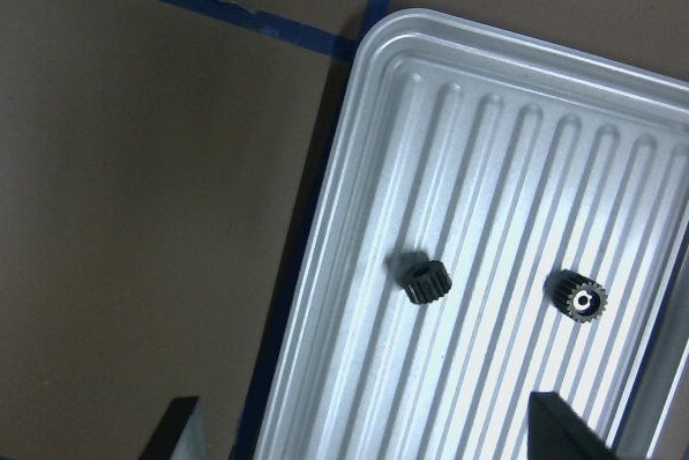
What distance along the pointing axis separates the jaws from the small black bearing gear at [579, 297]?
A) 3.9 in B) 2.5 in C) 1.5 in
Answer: A) 3.9 in
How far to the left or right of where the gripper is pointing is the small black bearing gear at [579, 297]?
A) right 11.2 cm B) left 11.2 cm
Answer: A) right 11.2 cm
